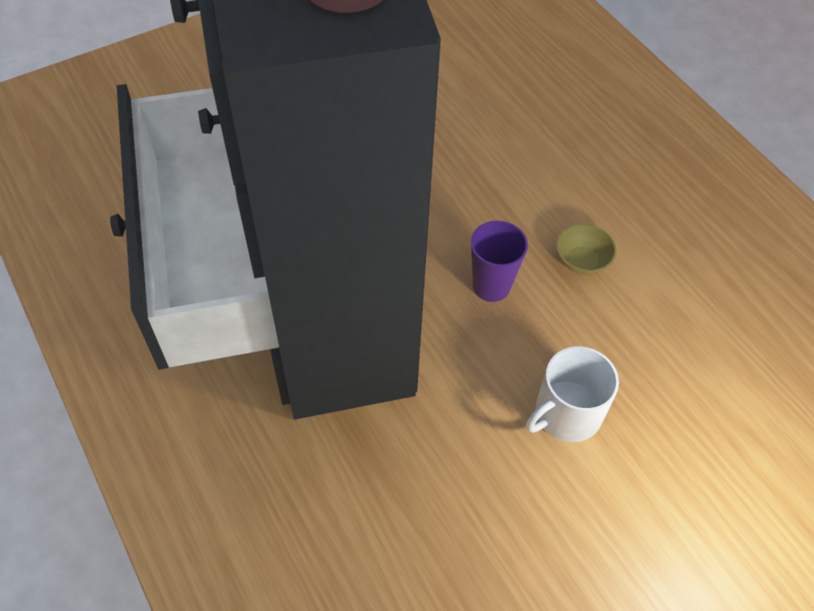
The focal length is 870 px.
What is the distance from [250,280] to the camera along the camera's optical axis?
1.071 metres

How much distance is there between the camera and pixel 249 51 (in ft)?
2.172

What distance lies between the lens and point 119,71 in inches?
58.94

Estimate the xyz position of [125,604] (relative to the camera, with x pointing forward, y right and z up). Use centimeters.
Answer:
(176.2, -57.1, -60.6)

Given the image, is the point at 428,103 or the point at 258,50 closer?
the point at 258,50

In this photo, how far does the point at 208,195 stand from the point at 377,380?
0.331m

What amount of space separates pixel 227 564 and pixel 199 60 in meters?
0.892

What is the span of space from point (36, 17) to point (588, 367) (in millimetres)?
2348

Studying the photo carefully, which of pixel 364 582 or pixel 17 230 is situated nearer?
pixel 364 582

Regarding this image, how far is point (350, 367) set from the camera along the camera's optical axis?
1062 millimetres

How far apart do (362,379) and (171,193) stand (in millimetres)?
353

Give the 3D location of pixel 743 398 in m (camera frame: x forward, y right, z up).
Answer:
(1.176, 0.456, -0.125)

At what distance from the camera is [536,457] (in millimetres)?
1122

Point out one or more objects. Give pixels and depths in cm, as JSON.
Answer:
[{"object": "bowl", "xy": [586, 249], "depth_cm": 130.4}]

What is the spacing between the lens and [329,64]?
26.12 inches

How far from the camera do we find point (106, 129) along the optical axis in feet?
4.668

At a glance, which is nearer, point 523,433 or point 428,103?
point 428,103

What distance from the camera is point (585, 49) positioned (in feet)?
5.096
